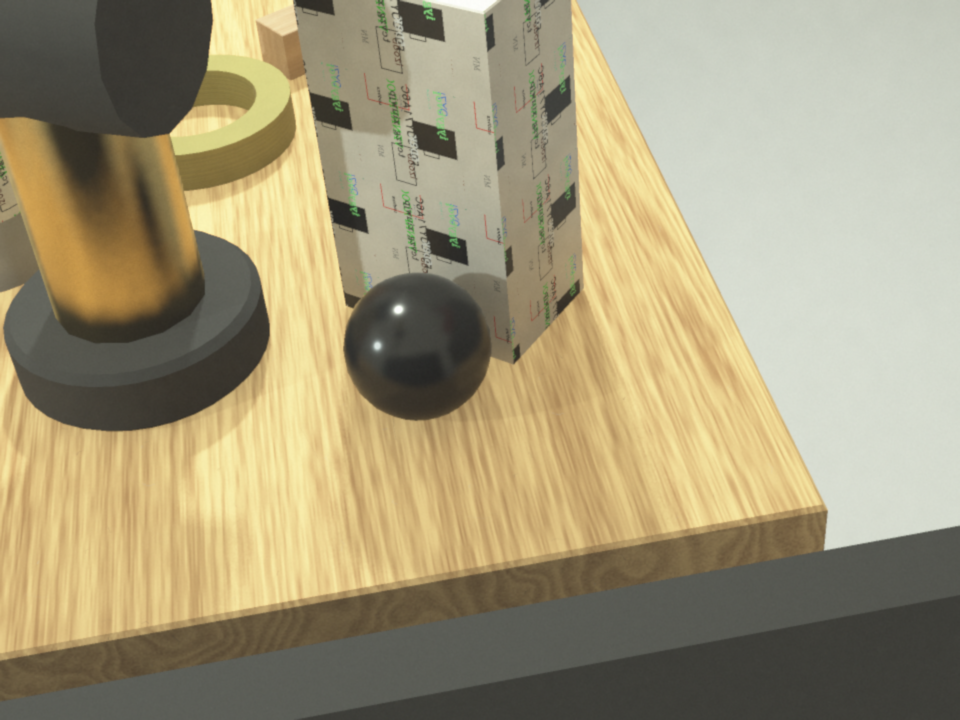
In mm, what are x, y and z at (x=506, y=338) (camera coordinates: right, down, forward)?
(12, -10, 701)

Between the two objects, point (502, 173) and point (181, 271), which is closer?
point (502, 173)

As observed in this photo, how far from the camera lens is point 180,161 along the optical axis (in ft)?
2.753

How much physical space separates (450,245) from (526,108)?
0.076 m

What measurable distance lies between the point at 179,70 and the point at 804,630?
401mm

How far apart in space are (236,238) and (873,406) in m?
1.205

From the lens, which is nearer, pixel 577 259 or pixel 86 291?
pixel 86 291

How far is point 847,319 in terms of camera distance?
1.972 meters

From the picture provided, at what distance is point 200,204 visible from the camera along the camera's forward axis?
2.755 ft

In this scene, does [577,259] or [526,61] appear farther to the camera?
[577,259]

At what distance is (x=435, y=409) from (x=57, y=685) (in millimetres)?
195

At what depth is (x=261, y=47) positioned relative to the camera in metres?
0.951

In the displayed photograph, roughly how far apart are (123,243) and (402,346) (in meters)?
0.133

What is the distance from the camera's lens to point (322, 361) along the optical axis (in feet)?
2.376

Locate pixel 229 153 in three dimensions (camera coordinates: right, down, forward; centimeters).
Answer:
(-14.1, -11.6, 84.4)

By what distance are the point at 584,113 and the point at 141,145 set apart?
322 mm

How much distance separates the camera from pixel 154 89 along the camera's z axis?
614 mm

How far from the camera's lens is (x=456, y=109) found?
2.074 feet

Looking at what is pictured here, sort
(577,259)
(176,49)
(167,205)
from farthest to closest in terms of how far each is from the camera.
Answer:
(577,259) > (167,205) > (176,49)

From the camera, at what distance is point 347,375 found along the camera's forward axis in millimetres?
715

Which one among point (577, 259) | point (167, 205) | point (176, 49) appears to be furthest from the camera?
point (577, 259)

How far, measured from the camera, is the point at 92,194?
640 mm

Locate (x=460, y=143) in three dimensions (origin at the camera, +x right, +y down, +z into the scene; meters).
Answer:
(-0.008, -0.093, 0.643)
